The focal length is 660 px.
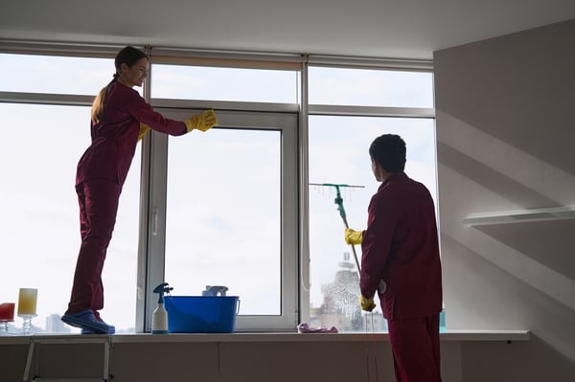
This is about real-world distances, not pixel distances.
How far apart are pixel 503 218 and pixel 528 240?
170 mm

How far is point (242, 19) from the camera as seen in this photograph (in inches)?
136

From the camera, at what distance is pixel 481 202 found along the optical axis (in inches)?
144

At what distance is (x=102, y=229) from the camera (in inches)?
123

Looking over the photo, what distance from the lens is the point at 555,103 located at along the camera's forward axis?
3.54 m

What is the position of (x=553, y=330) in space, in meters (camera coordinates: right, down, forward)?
(1.35, 0.71, 3.37)

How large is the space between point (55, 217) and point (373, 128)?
188 centimetres

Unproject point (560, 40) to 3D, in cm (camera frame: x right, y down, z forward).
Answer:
(146, -81, 357)

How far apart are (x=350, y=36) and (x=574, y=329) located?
6.32 ft

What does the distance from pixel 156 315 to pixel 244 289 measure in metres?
0.59

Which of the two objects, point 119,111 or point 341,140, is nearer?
point 119,111

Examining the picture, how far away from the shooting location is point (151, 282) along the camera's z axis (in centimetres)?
360

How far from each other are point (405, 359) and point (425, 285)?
31cm

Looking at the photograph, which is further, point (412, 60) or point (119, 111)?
point (412, 60)

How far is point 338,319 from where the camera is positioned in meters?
3.70

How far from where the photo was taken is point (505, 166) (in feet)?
11.9

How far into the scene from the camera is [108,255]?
3588 mm

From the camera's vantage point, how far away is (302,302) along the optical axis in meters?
3.67

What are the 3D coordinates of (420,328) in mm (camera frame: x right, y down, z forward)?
(543, 565, 2721)

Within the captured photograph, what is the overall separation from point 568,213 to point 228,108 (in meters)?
1.91
